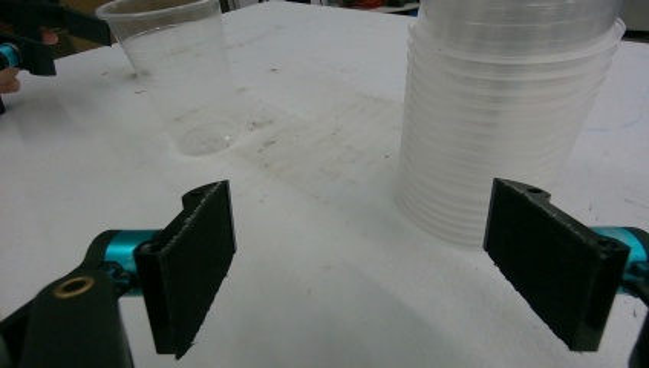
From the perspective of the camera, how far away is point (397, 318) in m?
0.131

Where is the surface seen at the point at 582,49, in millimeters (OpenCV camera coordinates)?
(82, -42, 105)

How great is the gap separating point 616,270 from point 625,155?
0.610 feet

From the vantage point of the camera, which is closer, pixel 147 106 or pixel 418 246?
pixel 418 246

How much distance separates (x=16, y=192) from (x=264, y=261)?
0.185m

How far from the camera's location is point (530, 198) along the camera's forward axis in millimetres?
81

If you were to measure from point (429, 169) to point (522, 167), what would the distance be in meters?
0.035

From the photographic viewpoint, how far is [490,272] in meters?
0.143

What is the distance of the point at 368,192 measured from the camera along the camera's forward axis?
7.44 inches

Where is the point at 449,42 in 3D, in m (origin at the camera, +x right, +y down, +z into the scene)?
(0.043, -0.048, 0.113)

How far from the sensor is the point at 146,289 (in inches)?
2.52

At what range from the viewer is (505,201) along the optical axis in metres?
0.089

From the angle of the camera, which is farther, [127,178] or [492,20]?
[127,178]

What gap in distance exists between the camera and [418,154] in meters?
0.147

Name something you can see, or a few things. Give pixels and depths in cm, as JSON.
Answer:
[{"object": "single cup", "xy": [179, 75], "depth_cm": 20.1}]

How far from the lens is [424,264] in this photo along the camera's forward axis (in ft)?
0.490

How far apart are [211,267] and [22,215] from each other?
19.0 cm

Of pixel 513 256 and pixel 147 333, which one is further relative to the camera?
pixel 147 333
